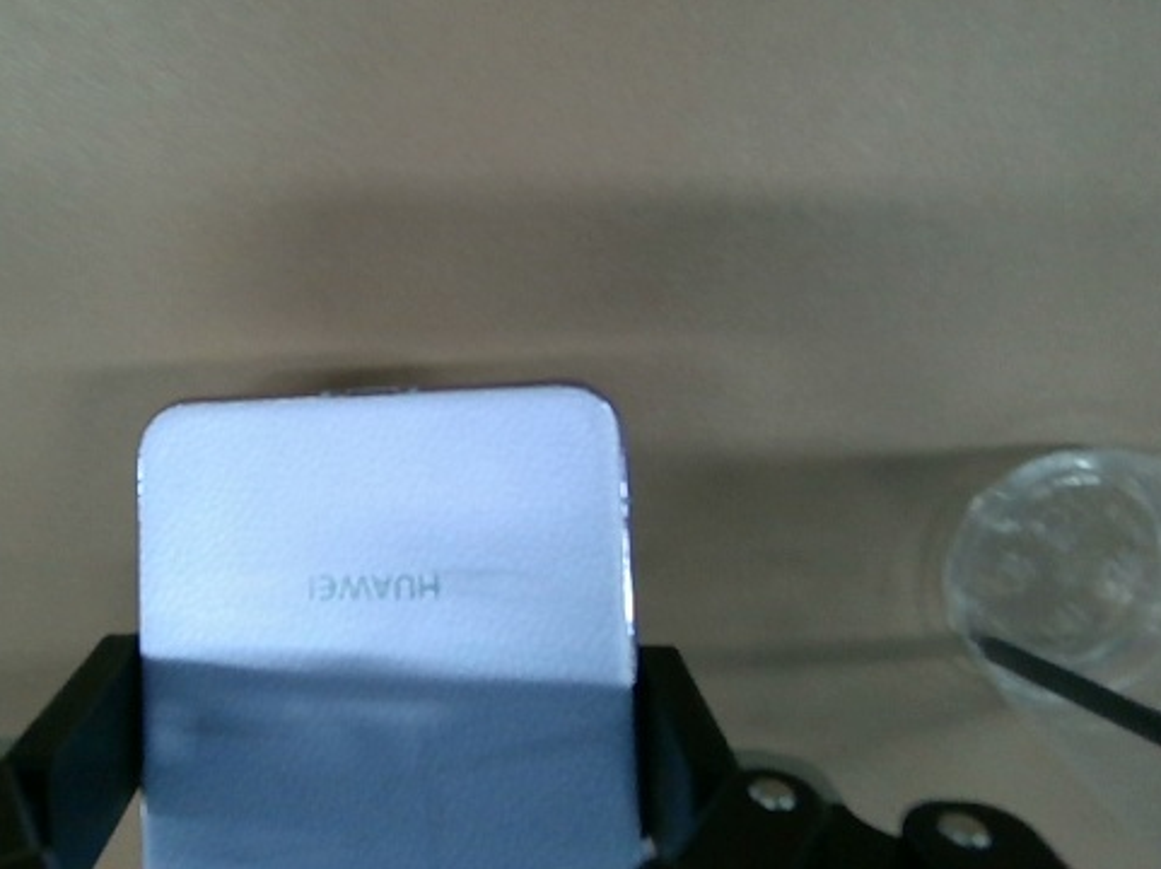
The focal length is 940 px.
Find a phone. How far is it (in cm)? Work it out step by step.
Location: (389, 650)
Opposite edges: (143, 655), (633, 646)
Apparent size = √((633 - 143)² + (655 - 646)²) = 490 px
Physical size ≈ 7.4 cm
Depth = focal length × physical size / apparent size = 940 × 7.4 / 490 = 14.2 cm
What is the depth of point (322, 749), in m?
0.137
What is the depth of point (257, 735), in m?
0.138
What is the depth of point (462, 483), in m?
0.140
